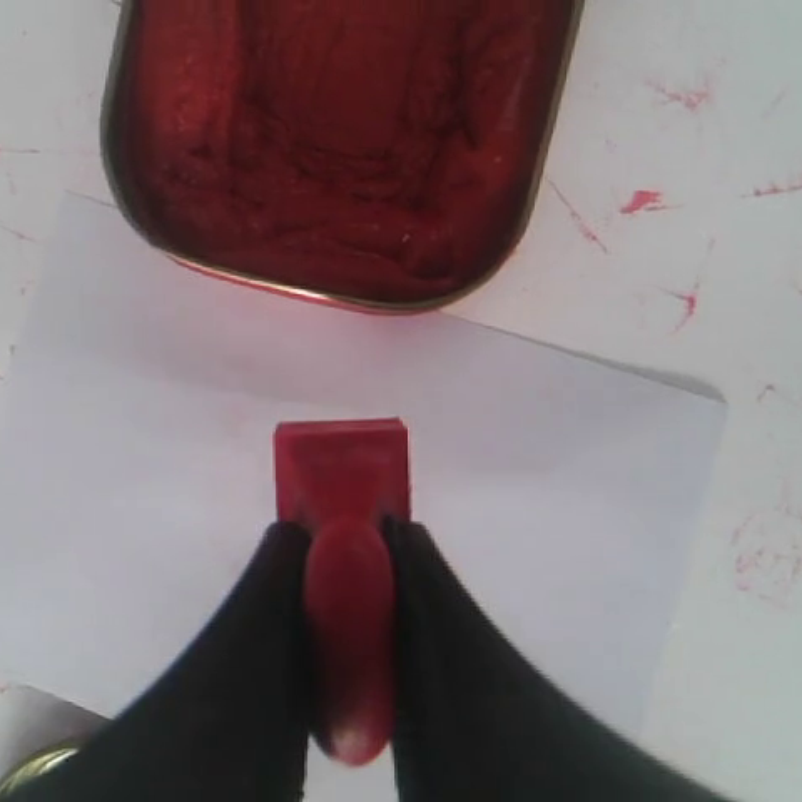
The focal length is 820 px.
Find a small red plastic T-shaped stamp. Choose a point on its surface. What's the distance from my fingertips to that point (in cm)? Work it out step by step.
Where the fingertips would meet: at (344, 582), depth ~ 12.0 cm
Small red plastic T-shaped stamp: at (341, 468), depth ~ 12.1 cm
Ahead = object depth - fingertip depth = 12.1 - 12.0 = 0.1 cm
Right of the fingertips ~ 0.0 cm
Down from the fingertips ~ -1.6 cm
Straight-line distance = sqrt(ahead**2 + right**2 + down**2) = sqrt(0.1**2 + 0.0**2 + (-1.6)**2) = 1.6 cm
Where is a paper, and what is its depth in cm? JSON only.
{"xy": [114, 510], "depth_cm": 18.1}
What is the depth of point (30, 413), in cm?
18.1
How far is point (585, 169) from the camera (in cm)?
17.6
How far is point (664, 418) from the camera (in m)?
0.18
